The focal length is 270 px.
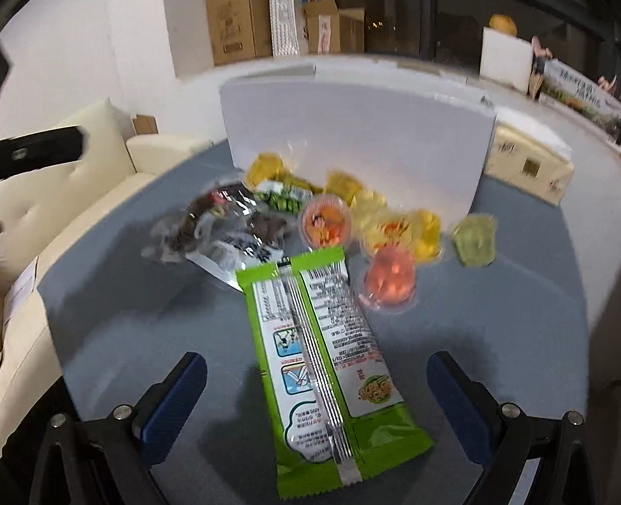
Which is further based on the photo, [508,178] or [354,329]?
[508,178]

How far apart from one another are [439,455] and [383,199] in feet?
0.622

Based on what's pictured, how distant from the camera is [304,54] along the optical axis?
74.8cm

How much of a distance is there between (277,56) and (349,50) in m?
0.253

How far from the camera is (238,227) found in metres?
0.238

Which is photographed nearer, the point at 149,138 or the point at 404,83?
the point at 404,83

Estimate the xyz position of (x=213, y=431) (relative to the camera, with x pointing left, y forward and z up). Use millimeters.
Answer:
(56, 118, -99)

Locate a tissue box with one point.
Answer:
(531, 164)

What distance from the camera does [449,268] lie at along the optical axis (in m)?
0.195

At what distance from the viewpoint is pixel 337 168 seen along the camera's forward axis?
9.73 inches

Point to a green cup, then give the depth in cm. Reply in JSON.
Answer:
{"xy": [475, 241], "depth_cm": 18.6}

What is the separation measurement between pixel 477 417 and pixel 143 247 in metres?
0.290

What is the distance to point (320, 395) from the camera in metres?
0.120

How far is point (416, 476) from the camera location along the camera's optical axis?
94 millimetres

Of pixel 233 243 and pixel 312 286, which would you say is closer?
pixel 312 286

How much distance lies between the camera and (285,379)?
0.414 ft

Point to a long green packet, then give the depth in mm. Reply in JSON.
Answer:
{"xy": [323, 368], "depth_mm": 129}

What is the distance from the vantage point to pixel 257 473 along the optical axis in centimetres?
10.2

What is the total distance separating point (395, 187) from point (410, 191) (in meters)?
0.014

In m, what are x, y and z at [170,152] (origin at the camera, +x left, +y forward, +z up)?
(0.523, 0.860, 0.387)
